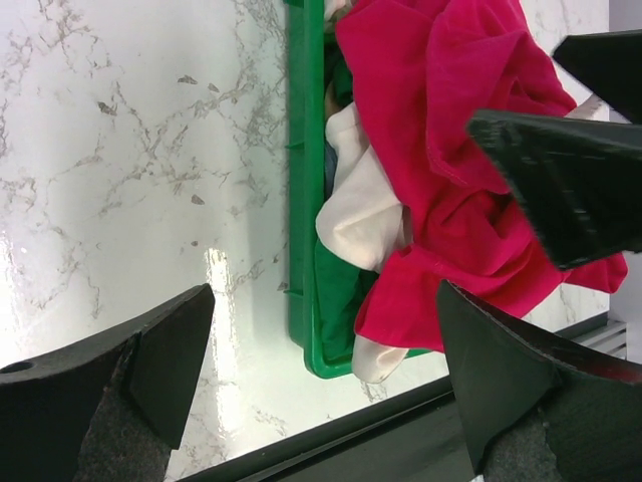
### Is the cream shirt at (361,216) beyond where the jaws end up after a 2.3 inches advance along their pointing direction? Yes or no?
yes

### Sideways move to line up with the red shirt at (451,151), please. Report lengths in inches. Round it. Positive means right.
3

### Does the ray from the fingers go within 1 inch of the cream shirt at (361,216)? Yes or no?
no

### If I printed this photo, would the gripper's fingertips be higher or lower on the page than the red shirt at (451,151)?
lower

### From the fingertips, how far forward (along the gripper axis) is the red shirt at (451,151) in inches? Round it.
4

